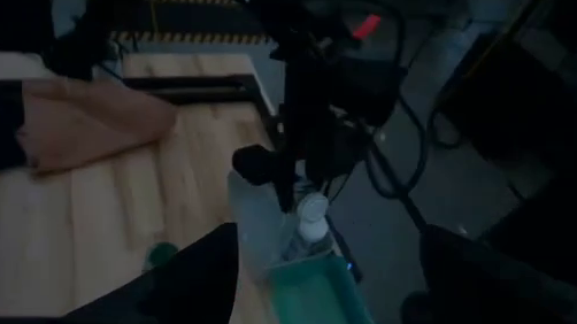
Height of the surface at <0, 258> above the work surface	0.000m
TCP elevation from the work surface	0.497m
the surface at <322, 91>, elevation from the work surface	0.338m
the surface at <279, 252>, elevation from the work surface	0.018m
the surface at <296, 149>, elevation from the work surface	0.256m
